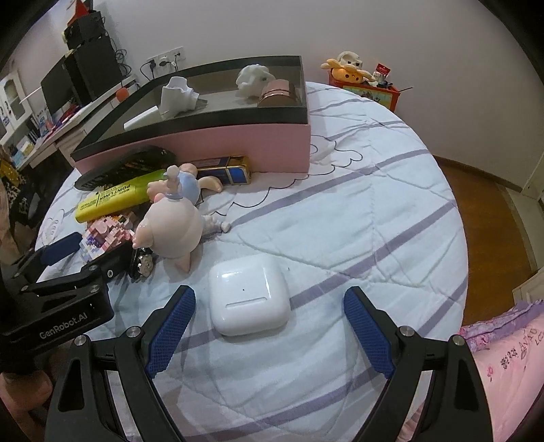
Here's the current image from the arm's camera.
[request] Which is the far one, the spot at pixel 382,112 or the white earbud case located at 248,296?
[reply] The spot at pixel 382,112.
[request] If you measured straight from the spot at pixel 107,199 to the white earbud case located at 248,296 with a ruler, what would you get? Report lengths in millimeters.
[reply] 147 mm
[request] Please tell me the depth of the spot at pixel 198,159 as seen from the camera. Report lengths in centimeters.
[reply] It's 16.8 cm away.
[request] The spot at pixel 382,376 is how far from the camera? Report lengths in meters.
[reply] About 0.082 m.
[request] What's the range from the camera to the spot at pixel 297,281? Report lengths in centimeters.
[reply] That's 11.9 cm.
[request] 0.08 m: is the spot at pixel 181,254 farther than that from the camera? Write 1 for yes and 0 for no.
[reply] 1
